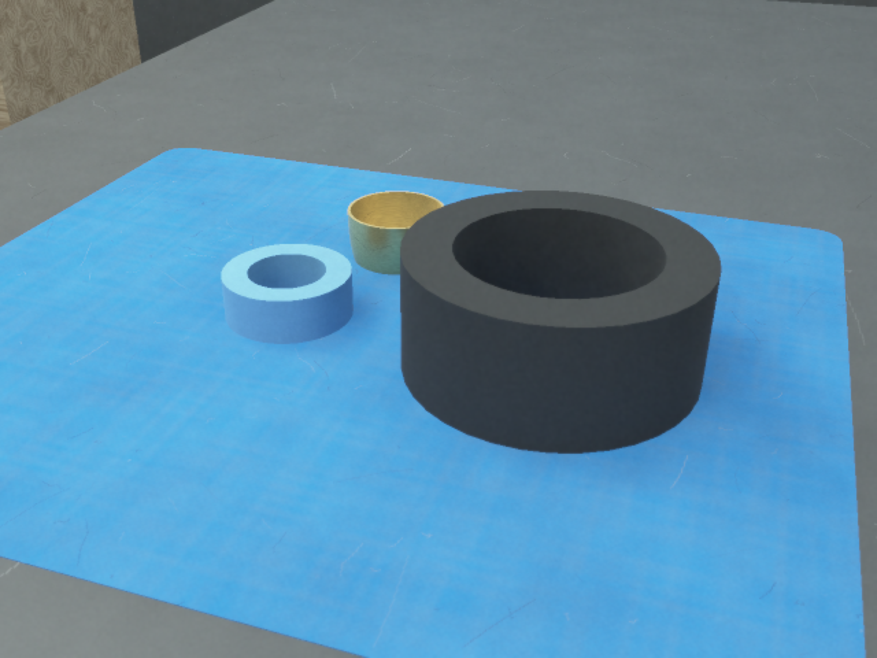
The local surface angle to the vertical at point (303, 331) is 0 degrees.
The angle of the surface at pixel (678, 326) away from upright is 0 degrees.
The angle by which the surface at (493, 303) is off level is 0 degrees.
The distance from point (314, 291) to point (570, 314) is 11.7 centimetres.
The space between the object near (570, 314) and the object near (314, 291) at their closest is 2.9 centimetres.
